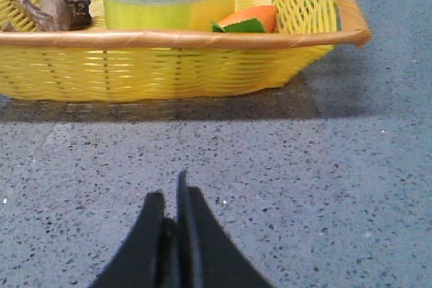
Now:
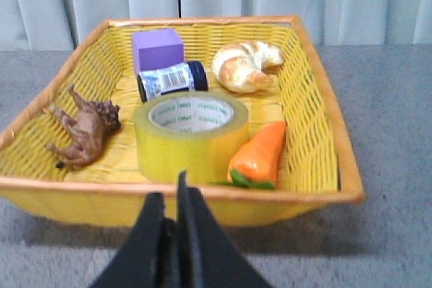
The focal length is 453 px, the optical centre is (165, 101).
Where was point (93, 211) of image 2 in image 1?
[52, 78]
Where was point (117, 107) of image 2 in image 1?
[88, 0]
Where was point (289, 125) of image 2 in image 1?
[280, 10]
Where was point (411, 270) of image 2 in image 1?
[422, 126]
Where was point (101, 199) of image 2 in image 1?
[59, 57]
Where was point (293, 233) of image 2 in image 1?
[284, 101]
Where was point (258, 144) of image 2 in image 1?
[245, 12]
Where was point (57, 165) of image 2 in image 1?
hidden
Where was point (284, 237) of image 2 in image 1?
[274, 105]
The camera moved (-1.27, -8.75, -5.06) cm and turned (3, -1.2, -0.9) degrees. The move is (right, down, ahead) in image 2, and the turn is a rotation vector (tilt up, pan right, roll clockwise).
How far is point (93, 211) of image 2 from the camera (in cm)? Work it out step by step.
In image 1: (52, 78)
Lens distortion: small
Without the rotation = (52, 78) rotated by (-3, 1.2, 0.9) degrees = (62, 100)
Disparity in y = 100 − 211 = -111 px
Pixels from centre = 100 − 101 = -1 px
Depth = (focal length × move down − pixels from centre × move ahead) / disparity = (453 × (-8.75) − (-1) × (-5.06)) / (-111) = (-3963.75 − 5.06) / (-111) = -3968.81 / (-111) = 35.8 cm
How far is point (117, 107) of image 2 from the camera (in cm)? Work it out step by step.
In image 1: (88, 0)
Lens distortion: small
Without the rotation = (88, 0) rotated by (-3, 1.2, 0.9) degrees = (100, 24)
Disparity in y = 24 − 107 = -83 px
Pixels from centre = 24 − 101 = -77 px
Depth = (focal length × move down − pixels from centre × move ahead) / disparity = (453 × (-8.75) − (-77) × (-5.06)) / (-83) = (-3963.75 − 389.62) / (-83) = -4353.37 / (-83) = 52.5 cm
